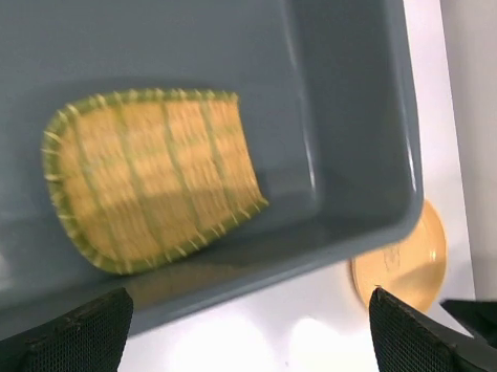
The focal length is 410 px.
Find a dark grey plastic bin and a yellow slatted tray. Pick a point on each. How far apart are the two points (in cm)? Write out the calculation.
Dark grey plastic bin: at (348, 117), depth ~ 47.7 cm
Yellow slatted tray: at (150, 175), depth ~ 41.1 cm
Difference across the image ~ 22.6 cm
Depth difference = 47.7 - 41.1 = 6.6 cm
Total distance = sqrt(difference across the image**2 + depth difference**2) = sqrt(22.6**2 + 6.6**2) = 23.5 cm
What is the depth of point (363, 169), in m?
0.478
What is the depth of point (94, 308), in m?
0.118
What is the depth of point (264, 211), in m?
0.509
